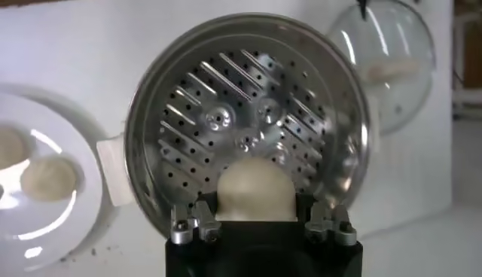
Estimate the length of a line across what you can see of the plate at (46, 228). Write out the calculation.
Actual size ≈ 28.4 cm
Edge pixels: (51, 110), (51, 263)
Size in pixels = 263 - 110 = 153 px
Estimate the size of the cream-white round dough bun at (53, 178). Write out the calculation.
Actual size ≈ 9.5 cm
Edge pixels: (21, 184), (76, 175)
Size in pixels = √((76 - 21)² + (184 - 175)²) = 56 px
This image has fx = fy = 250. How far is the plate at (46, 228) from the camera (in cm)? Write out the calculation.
Depth = focal length · actual size / size in pixels = 250 · 28.4 / 153 = 46.4 cm
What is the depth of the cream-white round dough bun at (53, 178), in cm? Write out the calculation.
Depth = focal length · actual size / size in pixels = 250 · 9.5 / 56 = 42.4 cm
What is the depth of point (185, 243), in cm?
14.1
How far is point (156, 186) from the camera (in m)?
0.307
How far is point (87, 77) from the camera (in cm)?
42.8
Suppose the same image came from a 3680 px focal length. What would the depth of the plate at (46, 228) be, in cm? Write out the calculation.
Depth = focal length · actual size / size in pixels = 3680 · 28.4 / 153 = 683.1 cm
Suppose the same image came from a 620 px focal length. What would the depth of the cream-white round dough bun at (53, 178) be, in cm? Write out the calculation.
Depth = focal length · actual size / size in pixels = 620 · 9.5 / 56 = 105.2 cm
